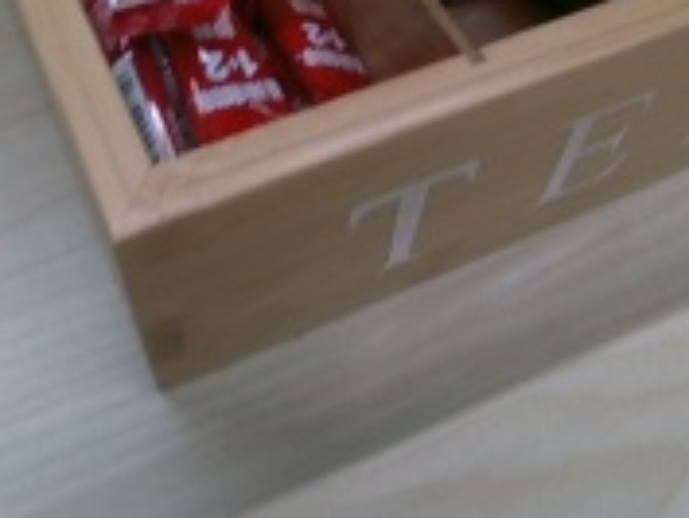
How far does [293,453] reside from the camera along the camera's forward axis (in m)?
0.203

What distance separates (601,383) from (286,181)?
106 mm

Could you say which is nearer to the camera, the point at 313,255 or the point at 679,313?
the point at 313,255

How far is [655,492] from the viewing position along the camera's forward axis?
0.205 m

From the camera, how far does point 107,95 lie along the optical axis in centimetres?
15.8

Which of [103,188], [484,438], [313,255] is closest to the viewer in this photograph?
[103,188]

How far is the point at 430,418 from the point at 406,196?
58mm

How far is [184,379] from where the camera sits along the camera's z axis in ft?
0.678

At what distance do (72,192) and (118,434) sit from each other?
0.072m

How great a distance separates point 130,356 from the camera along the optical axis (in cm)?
21.1

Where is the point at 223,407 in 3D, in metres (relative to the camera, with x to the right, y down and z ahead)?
(-0.030, 0.036, 0.207)

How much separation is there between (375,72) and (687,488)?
4.77 inches

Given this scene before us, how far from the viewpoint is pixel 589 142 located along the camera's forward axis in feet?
0.669

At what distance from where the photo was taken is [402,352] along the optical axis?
0.217 meters

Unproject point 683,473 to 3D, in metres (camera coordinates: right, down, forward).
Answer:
(0.078, 0.049, 0.208)

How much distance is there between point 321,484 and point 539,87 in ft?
0.332

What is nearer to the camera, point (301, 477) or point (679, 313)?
point (301, 477)

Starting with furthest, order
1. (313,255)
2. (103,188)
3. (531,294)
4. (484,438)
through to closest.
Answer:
(531,294) → (484,438) → (313,255) → (103,188)

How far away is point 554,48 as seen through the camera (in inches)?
6.78

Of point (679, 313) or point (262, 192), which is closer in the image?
point (262, 192)

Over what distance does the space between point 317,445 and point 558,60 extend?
103 millimetres

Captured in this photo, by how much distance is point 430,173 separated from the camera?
17.9 centimetres

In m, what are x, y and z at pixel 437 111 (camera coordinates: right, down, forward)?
(0.018, -0.029, 0.163)
